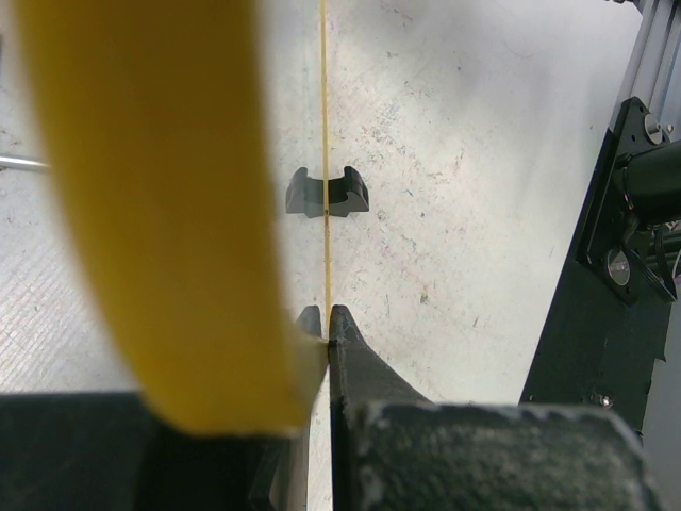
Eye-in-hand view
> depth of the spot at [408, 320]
Roughly 261 mm.
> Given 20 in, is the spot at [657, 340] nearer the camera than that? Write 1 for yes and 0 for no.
1
